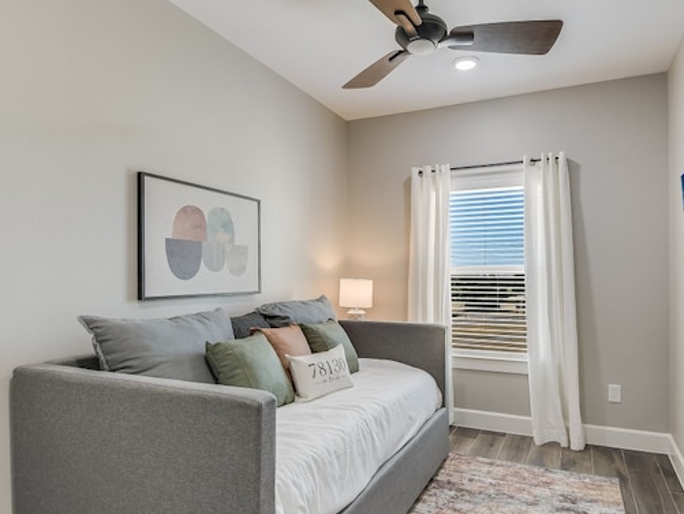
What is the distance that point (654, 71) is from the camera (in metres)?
3.13

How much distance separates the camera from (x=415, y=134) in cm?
398

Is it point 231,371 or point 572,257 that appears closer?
point 231,371

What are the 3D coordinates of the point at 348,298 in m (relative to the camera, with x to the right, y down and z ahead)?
(0.06, 0.34, 3.75)

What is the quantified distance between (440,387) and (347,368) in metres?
0.82

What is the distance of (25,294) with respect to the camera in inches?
72.6

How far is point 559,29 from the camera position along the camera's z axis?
2.01m

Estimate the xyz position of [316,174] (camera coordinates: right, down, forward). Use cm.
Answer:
(-20, -66, 382)

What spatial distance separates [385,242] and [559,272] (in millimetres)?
1445

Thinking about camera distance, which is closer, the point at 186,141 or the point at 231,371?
the point at 231,371

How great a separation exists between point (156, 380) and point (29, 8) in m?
1.55

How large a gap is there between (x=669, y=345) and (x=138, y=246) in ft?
11.0

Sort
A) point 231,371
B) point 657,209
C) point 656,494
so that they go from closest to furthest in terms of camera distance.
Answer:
point 231,371 < point 656,494 < point 657,209

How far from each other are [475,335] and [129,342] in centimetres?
266

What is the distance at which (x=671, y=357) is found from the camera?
9.77 feet

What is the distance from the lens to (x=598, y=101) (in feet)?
10.9

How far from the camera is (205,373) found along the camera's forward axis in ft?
6.68

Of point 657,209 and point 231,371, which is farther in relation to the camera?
point 657,209

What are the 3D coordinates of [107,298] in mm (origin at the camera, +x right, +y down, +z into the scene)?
(-1051, 191, 2148)

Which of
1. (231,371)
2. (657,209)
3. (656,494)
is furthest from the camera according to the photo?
(657,209)

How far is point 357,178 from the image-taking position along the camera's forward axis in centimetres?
423

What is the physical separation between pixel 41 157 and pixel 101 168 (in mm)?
255

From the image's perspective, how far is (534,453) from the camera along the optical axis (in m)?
3.07
